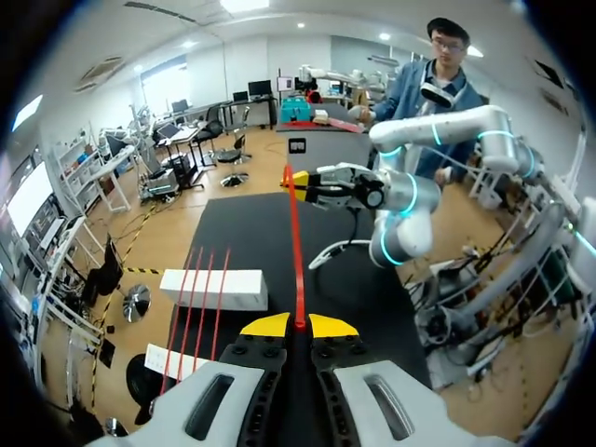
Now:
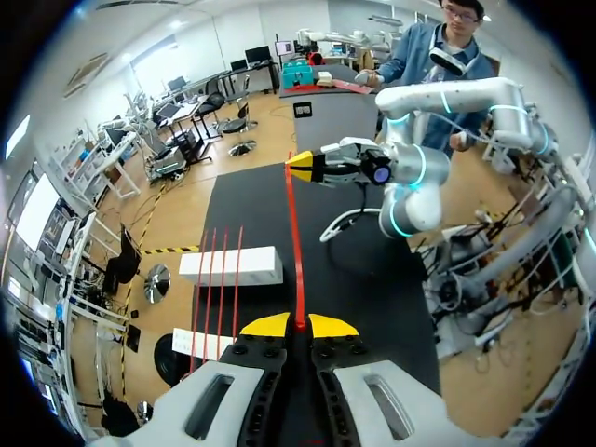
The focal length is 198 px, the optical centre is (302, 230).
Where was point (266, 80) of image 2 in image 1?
[264, 115]
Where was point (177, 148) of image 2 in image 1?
[172, 170]
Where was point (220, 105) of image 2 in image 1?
[218, 134]
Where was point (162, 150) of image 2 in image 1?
[157, 170]
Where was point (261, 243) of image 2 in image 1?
[247, 266]
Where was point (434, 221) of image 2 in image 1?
[425, 246]
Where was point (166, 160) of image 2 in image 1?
[159, 181]
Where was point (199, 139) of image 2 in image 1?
[194, 165]
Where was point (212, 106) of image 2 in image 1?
[210, 134]
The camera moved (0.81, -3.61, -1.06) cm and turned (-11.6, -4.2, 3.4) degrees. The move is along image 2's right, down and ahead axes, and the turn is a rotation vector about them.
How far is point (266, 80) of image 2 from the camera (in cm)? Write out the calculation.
In image 1: (264, 115)
Lens distortion: too large to triangulate
Depth ≈ 356.0 cm
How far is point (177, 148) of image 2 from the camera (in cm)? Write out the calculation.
In image 1: (172, 170)
Lens distortion: too large to triangulate
Depth ≈ 204.6 cm
